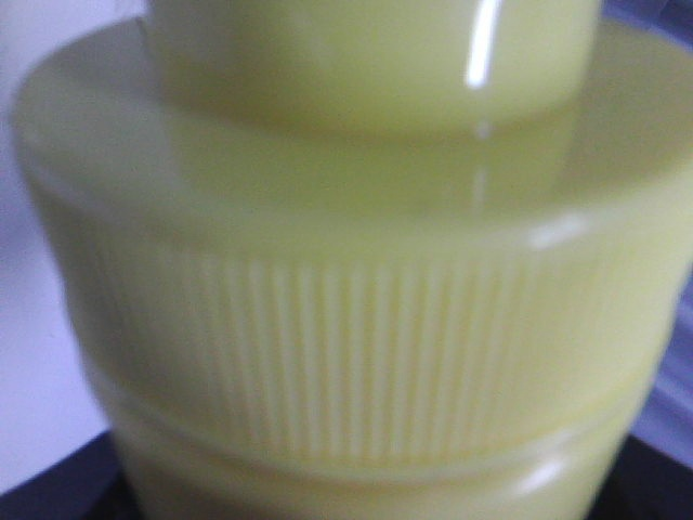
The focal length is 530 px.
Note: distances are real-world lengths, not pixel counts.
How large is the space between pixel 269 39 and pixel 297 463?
0.15m

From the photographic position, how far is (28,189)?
168mm

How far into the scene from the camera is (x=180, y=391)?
0.08 metres

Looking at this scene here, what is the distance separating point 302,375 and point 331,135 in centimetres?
12.6

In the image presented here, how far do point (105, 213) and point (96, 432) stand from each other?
0.14 metres

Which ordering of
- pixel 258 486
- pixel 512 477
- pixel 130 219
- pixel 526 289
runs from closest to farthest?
pixel 512 477
pixel 258 486
pixel 130 219
pixel 526 289

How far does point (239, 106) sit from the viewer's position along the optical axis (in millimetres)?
204

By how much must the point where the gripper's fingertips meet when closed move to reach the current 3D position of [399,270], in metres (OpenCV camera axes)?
(0.012, -0.026, 0.026)

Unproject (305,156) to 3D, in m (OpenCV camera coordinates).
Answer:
(-0.012, -0.030, 0.177)

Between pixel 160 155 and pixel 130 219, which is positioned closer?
pixel 130 219

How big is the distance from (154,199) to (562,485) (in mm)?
120

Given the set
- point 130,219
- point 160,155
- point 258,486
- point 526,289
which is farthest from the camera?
point 160,155

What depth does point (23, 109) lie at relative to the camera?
0.19 metres

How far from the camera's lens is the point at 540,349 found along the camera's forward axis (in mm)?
141

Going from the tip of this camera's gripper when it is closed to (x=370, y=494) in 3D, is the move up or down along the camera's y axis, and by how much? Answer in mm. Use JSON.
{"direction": "down", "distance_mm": 21}

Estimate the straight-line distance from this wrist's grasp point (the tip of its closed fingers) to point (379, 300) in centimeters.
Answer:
2.9

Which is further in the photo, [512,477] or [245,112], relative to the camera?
[245,112]

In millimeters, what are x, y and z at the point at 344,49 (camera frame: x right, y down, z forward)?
(1, -70, 188)

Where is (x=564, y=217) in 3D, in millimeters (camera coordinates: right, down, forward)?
(69, -9, 168)

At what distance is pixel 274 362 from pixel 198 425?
0.062 ft

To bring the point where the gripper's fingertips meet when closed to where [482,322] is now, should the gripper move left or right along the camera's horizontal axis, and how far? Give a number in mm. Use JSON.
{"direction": "right", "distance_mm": 34}

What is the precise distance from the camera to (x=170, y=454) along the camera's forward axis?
77mm

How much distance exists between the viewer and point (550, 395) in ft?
0.39

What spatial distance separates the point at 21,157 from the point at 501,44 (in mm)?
180

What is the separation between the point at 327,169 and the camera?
167 mm

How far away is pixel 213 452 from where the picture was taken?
77 millimetres

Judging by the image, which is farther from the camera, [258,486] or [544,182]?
[544,182]
